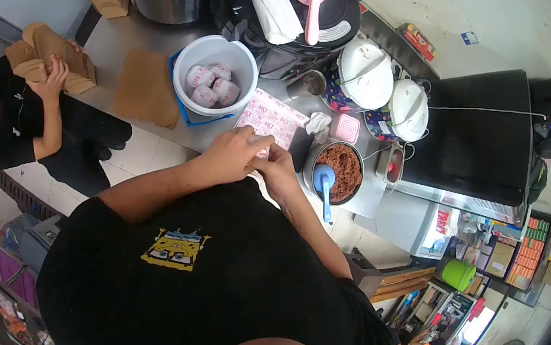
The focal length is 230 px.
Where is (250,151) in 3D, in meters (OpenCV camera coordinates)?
(-0.048, -0.041, 0.441)

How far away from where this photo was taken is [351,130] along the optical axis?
0.847 m

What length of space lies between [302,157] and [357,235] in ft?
5.046

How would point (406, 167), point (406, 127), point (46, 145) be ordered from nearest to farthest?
point (46, 145)
point (406, 127)
point (406, 167)

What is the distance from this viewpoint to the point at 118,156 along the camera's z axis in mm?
1256

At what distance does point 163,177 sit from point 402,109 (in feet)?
2.668

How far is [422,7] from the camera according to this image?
1.771 ft

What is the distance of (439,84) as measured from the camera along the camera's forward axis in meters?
0.857

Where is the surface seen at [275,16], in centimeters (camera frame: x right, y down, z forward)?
(0.7, -29.3, 35.5)

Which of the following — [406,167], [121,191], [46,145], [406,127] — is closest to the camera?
[121,191]

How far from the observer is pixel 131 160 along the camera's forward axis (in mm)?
1308

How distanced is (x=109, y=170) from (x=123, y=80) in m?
0.960

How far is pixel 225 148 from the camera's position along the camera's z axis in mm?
410

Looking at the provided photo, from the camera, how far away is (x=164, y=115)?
2.204 feet

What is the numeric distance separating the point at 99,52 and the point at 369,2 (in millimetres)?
1050

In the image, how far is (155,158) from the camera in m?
1.366

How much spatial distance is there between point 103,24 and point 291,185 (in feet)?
2.875

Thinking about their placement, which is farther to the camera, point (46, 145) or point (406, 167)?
point (406, 167)

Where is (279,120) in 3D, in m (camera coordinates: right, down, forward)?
(0.018, -0.189, 0.826)

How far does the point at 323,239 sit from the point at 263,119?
0.500m

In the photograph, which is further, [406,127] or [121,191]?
[406,127]

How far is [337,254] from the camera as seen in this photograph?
468 mm
